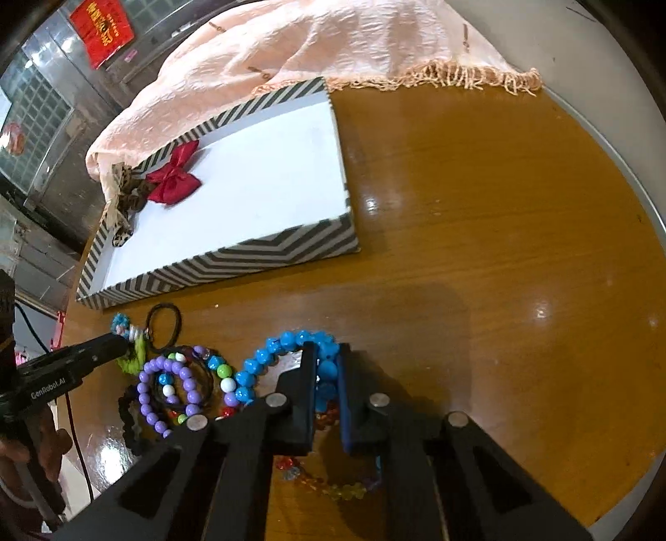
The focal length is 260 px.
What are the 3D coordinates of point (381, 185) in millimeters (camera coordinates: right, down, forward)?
(43, -71, 170)

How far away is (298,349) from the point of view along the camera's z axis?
0.457 feet

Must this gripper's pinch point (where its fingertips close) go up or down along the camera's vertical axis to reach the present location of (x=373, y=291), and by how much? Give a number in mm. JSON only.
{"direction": "up", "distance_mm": 32}

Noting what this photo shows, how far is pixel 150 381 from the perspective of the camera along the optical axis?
153 millimetres

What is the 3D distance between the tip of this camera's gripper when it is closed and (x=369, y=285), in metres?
0.047

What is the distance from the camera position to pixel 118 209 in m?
0.248

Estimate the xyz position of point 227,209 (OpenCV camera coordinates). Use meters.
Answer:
(-0.084, -0.067, 0.209)

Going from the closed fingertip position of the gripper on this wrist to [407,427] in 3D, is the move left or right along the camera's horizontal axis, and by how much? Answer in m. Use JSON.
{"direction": "right", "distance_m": 0.024}

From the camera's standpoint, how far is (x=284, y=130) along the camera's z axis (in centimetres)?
24.0

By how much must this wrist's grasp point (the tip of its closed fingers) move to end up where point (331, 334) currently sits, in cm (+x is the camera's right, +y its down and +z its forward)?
(0.4, -0.9, 0.9)

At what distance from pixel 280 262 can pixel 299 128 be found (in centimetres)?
16.8

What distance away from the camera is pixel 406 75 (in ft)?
0.744

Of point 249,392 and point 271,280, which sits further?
point 271,280

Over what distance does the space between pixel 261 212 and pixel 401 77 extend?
25.2cm

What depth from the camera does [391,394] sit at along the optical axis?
0.116 meters

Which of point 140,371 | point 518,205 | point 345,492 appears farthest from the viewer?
point 140,371

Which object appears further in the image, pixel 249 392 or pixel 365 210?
pixel 365 210

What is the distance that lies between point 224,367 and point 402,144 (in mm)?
215

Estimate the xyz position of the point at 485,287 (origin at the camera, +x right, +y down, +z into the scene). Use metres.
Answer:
(0.091, 0.002, 0.121)

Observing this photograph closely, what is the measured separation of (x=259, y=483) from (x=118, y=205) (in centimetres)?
36.0

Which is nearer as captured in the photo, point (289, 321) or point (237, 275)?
point (289, 321)

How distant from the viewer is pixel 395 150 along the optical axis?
7.19 inches

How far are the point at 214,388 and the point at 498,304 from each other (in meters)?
0.177

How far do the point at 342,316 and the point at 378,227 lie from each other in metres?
0.062

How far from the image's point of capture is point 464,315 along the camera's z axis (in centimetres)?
12.0

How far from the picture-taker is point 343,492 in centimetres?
9.9

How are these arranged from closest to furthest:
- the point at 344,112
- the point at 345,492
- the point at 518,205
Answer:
the point at 345,492 → the point at 518,205 → the point at 344,112
